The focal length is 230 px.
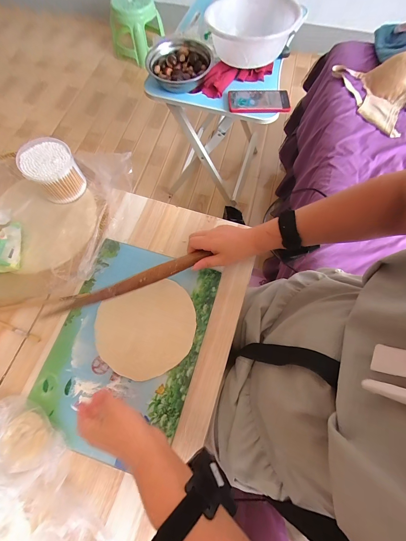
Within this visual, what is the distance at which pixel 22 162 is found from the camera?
42.4cm

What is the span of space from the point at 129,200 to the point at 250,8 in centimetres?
65.9

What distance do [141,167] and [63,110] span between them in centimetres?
54.4

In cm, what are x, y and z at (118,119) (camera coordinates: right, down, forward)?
(-49.3, -88.4, 135.5)

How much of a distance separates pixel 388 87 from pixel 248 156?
0.629m

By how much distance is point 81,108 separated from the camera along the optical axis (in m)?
1.278

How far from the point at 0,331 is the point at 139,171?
1105 millimetres

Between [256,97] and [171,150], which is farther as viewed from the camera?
[171,150]

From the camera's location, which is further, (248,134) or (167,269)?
(248,134)

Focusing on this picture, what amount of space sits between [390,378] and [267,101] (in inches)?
27.35

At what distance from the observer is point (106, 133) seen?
1.357m

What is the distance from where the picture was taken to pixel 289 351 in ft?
1.061

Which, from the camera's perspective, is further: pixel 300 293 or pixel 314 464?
pixel 300 293

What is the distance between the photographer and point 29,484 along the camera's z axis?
320 mm

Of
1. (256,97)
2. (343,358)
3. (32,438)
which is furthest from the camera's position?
(256,97)

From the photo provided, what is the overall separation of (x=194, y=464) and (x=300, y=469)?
0.130 metres

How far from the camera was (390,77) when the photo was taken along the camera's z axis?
65.3cm

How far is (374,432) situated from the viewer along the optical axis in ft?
0.618

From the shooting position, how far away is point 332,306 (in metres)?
0.333

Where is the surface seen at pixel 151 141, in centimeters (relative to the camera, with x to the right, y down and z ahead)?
(-28.6, -71.6, 128.7)

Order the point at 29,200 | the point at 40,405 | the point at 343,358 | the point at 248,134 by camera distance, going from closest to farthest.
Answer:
the point at 343,358 → the point at 40,405 → the point at 29,200 → the point at 248,134

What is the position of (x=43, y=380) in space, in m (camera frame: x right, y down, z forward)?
(-0.267, 0.184, 0.387)

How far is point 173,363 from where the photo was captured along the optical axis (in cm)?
39.7
